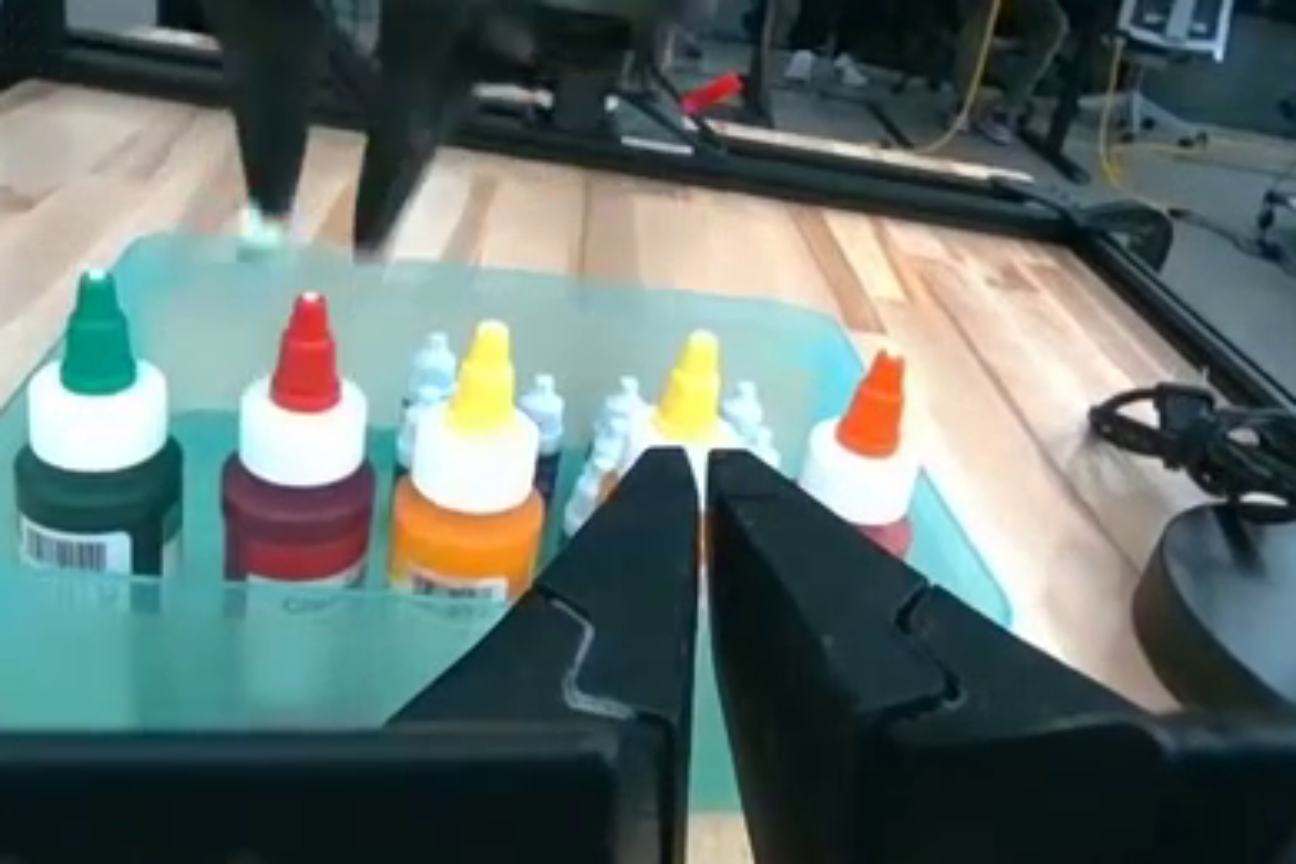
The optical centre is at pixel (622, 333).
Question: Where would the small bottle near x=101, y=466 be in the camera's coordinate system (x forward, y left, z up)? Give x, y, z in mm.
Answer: (216, 103, -27)

